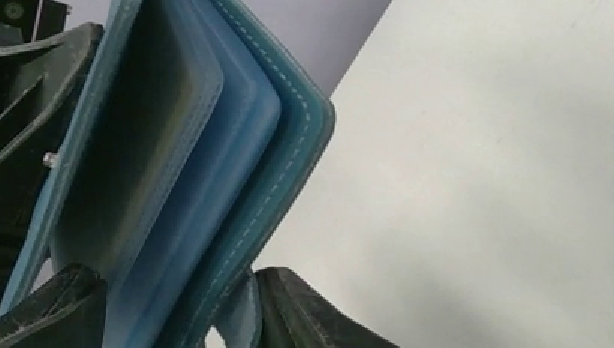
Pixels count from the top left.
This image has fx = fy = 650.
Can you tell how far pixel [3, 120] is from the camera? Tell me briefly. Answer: 20.3 cm or so.
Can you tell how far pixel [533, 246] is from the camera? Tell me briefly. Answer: 33.2 cm or so.
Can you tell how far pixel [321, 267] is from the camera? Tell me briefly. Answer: 50.4 cm or so.
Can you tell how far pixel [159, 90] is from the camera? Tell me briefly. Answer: 13.7 cm or so.
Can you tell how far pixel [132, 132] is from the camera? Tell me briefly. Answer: 14.4 cm or so.
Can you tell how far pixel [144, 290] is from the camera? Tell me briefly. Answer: 14.2 cm or so.
